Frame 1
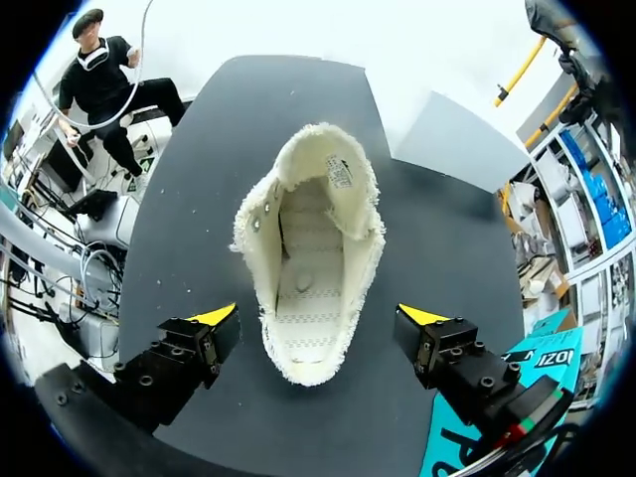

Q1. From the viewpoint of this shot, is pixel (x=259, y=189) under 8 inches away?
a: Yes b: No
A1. a

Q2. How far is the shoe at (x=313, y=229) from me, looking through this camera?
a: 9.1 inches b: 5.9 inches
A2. a

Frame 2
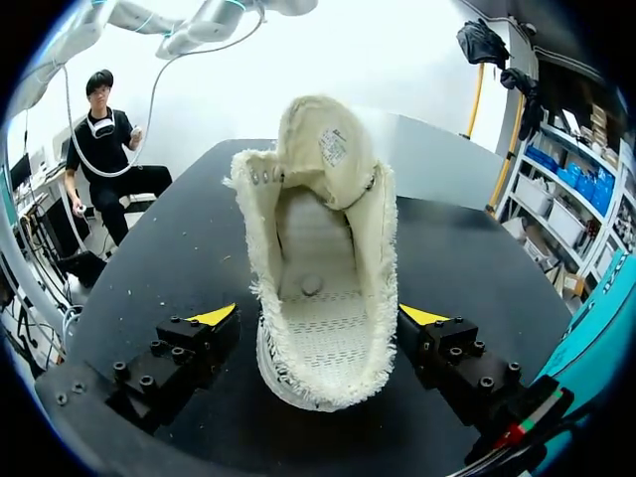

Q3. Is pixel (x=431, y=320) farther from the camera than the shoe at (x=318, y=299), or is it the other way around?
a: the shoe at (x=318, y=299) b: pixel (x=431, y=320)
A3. a

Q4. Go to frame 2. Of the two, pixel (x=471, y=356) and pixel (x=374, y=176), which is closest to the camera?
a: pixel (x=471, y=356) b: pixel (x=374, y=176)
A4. a

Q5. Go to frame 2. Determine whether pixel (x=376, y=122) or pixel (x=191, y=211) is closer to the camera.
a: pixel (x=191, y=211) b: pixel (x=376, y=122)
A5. a

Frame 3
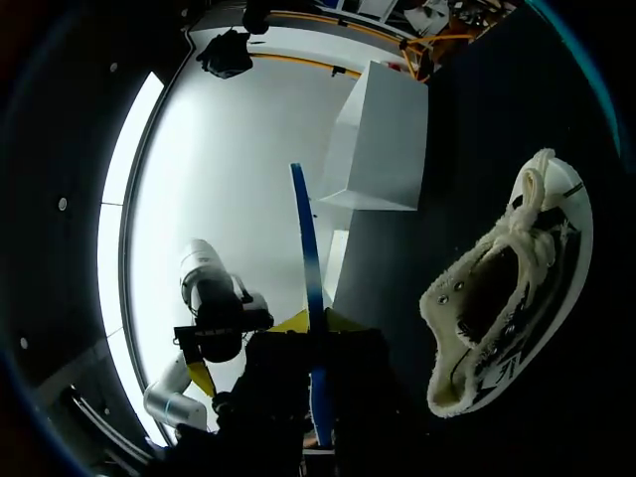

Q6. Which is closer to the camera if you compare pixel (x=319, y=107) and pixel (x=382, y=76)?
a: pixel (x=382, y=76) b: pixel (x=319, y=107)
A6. a

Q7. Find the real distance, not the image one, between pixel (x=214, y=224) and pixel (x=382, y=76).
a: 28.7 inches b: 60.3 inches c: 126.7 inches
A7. b

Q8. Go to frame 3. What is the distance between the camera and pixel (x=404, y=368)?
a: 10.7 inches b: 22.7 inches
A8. a

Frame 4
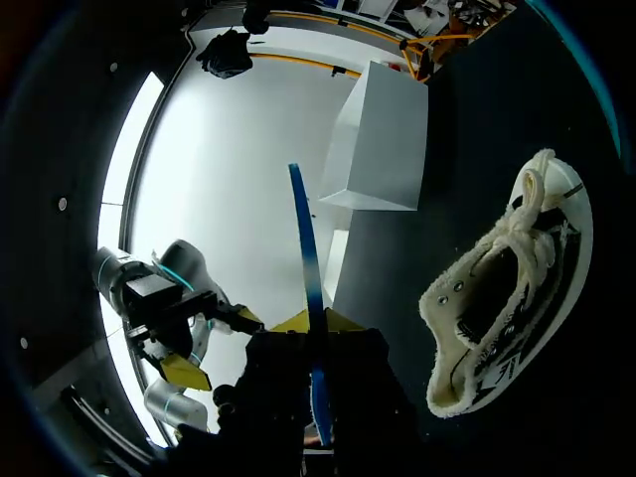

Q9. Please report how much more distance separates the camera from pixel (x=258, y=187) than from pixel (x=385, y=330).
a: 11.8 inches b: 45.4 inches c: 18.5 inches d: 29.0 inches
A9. b

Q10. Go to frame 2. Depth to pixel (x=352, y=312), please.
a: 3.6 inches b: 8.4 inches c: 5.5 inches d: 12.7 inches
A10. c

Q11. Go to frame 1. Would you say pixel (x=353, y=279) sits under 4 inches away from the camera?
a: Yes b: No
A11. b

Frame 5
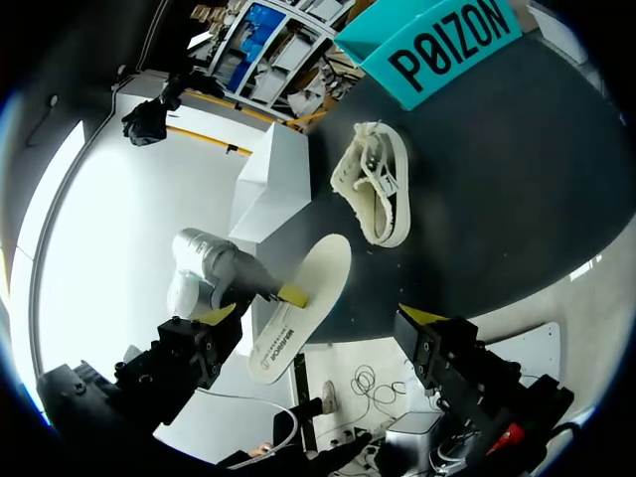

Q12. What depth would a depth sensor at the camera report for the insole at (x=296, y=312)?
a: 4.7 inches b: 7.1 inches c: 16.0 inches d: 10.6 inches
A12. d

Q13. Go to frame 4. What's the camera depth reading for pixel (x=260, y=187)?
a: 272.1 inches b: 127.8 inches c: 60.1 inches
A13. c

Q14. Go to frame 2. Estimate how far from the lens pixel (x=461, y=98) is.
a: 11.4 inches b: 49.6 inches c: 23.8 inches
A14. b

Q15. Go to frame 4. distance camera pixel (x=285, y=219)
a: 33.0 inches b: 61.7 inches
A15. b

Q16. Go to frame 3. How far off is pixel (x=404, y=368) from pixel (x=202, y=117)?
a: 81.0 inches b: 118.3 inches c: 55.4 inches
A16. a

